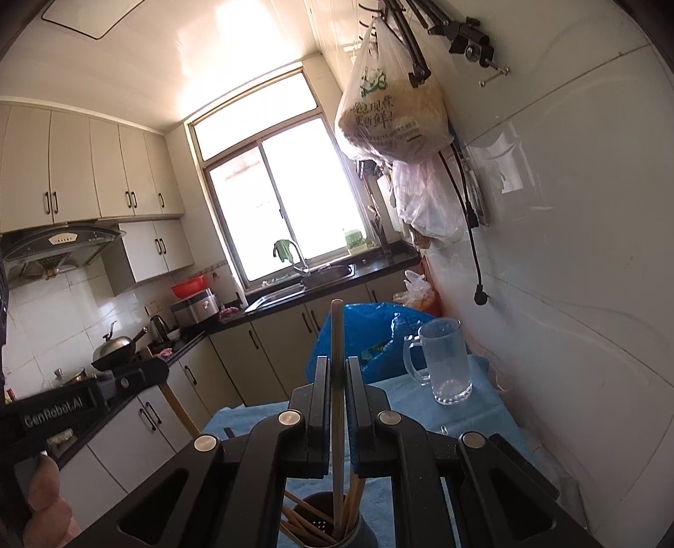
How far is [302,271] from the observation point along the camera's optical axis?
1.856m

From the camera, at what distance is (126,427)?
766mm

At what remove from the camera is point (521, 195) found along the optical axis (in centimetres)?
34.8

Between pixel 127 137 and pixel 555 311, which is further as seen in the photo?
pixel 127 137

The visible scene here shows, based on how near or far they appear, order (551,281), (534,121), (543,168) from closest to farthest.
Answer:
(534,121) → (543,168) → (551,281)

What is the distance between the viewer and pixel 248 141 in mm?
2020

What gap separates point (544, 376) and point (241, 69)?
252.0 cm

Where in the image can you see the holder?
(346, 543)

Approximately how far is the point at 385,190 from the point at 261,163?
109.1 cm

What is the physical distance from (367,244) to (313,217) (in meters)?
0.475

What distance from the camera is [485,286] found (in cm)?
62.4

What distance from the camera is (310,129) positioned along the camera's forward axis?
1980 mm

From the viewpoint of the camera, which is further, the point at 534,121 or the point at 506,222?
the point at 506,222

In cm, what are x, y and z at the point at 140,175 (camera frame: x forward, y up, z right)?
(155.4, 78.3, -147.0)

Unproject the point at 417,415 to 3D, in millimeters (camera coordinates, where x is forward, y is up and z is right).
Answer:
(441, -261, 152)

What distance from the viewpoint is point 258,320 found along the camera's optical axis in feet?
5.250

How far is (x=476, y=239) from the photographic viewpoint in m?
0.597

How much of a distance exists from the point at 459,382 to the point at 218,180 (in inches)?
92.39
